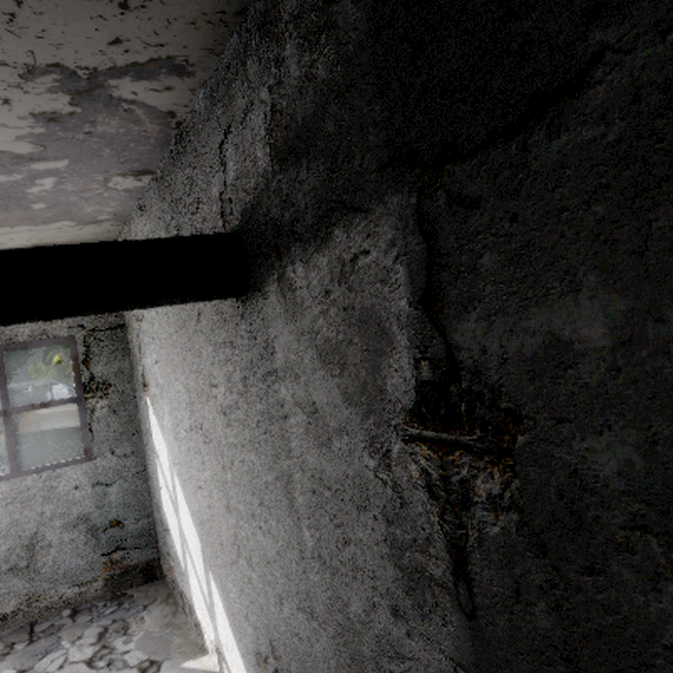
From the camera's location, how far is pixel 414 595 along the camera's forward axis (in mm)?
3175

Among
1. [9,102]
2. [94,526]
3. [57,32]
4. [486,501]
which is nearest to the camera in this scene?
[486,501]

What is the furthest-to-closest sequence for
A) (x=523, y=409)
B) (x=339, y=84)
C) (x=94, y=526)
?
(x=94, y=526) → (x=339, y=84) → (x=523, y=409)

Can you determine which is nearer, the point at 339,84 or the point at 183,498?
the point at 339,84

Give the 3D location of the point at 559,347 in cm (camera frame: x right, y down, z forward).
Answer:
(80, 3, 212)

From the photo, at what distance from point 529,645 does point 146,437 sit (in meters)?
8.92

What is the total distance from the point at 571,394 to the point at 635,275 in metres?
0.49

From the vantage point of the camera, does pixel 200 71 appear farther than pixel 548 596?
Yes

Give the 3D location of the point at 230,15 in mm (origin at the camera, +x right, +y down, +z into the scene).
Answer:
(-814, -2419, 3846)

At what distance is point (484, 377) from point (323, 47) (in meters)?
2.10

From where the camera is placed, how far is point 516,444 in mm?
2375

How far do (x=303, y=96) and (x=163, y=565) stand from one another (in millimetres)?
9825

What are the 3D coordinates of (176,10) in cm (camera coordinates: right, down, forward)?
(-116, -236, 363)

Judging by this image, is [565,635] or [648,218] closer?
[648,218]

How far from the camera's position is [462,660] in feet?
9.52

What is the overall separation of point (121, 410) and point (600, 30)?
10283 millimetres

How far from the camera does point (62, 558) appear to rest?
9.65 meters

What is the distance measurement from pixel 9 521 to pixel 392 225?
9807 millimetres

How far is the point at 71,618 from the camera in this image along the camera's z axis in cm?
929

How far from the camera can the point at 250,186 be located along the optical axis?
168 inches

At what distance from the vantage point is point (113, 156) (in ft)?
19.8

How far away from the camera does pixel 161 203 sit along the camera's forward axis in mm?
6738

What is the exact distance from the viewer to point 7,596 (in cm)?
914
